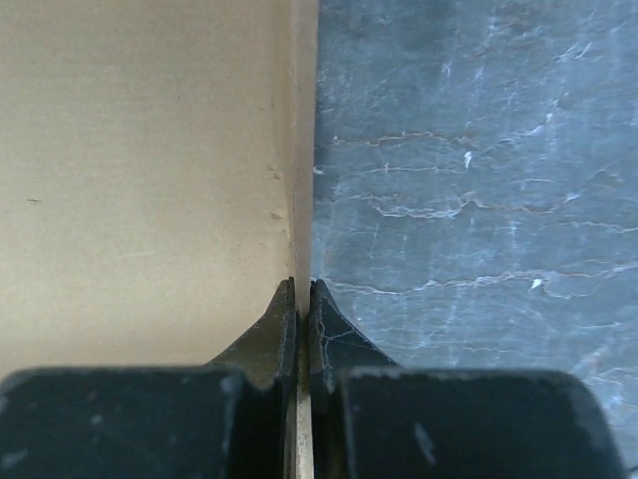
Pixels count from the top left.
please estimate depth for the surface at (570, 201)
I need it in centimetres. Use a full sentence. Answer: The estimated depth of the surface at (570, 201) from the camera is 18.0 cm.
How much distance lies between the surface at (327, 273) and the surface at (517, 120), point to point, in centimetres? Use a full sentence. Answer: The direct distance between the surface at (327, 273) and the surface at (517, 120) works out to 9.6 cm.
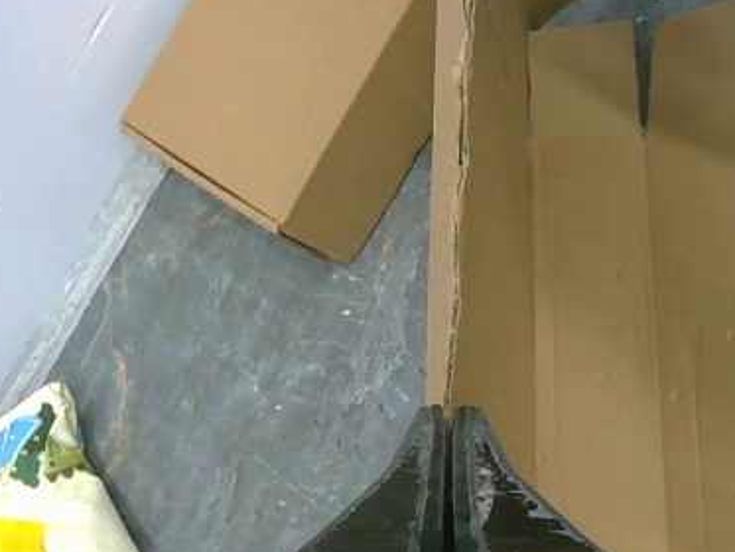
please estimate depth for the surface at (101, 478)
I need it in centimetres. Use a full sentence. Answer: The estimated depth of the surface at (101, 478) from the camera is 55.2 cm.
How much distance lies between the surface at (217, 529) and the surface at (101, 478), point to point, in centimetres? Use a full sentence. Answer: The direct distance between the surface at (217, 529) and the surface at (101, 478) works out to 12.1 cm.
